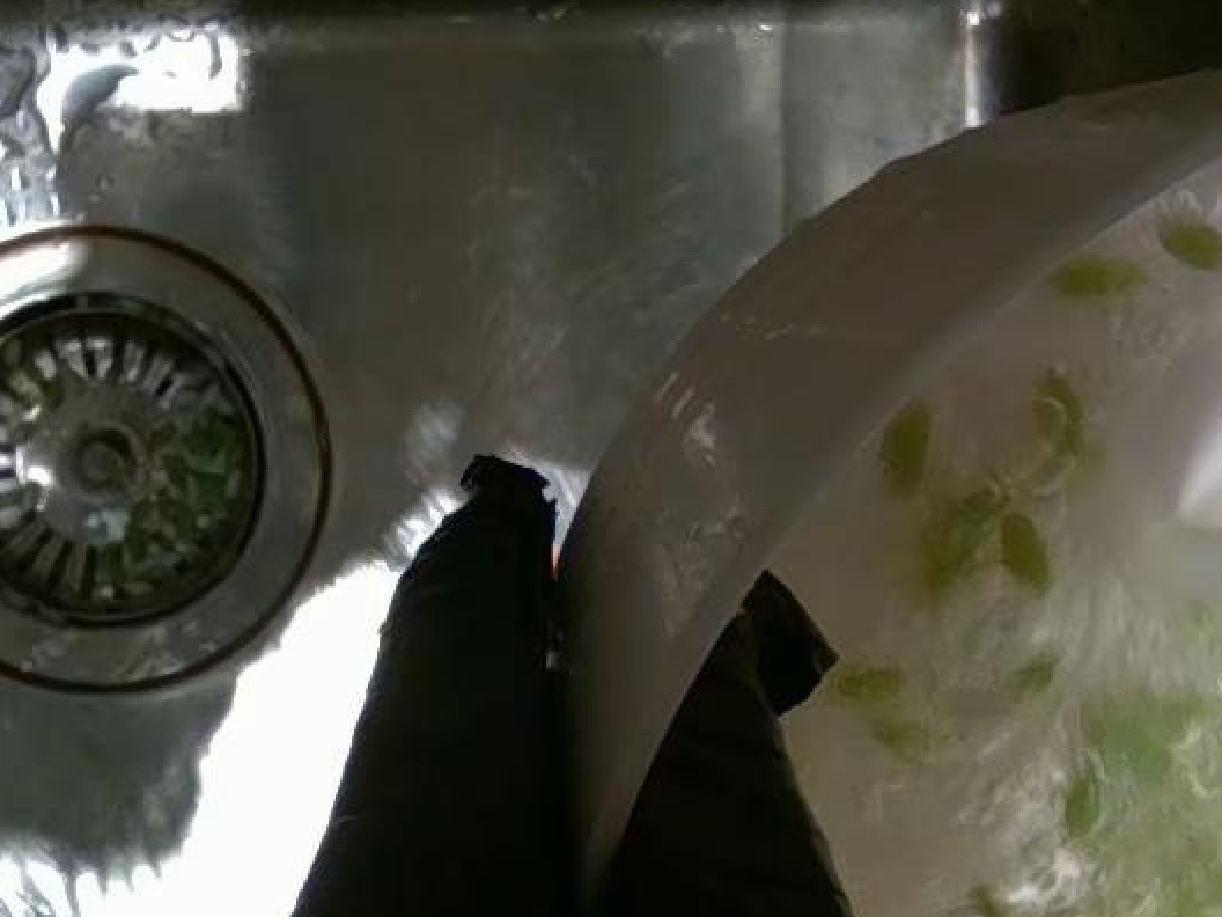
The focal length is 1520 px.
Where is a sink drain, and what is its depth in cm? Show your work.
Pixel: (89, 448)
Opposite edges: (93, 230), (93, 686)
Size in the image = 686 − 230 = 456 px
Actual size ≈ 12.0 cm
Depth = focal length × actual size ÷ size in the image = 1520 × 12.0 ÷ 456 = 40.0 cm
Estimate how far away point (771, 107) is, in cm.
39.0
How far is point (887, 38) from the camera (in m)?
0.388
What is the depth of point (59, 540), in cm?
40.3
